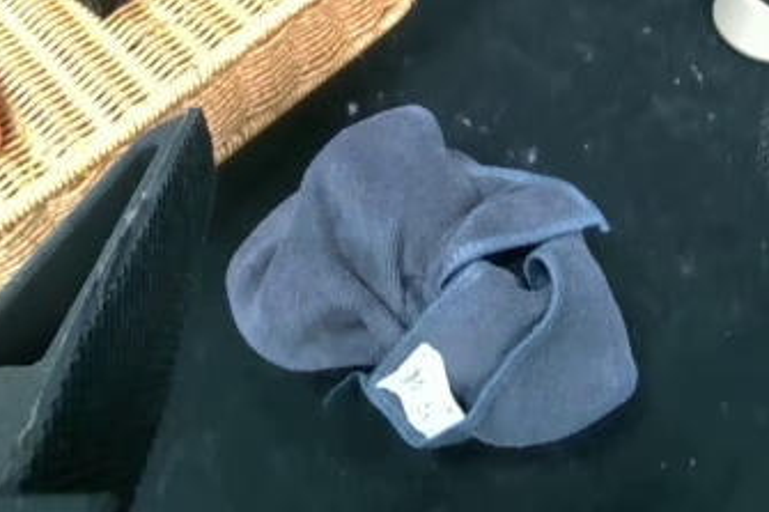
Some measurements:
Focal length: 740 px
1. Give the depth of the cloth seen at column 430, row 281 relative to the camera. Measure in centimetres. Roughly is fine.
27 centimetres
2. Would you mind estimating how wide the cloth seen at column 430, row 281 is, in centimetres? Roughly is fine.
15 centimetres
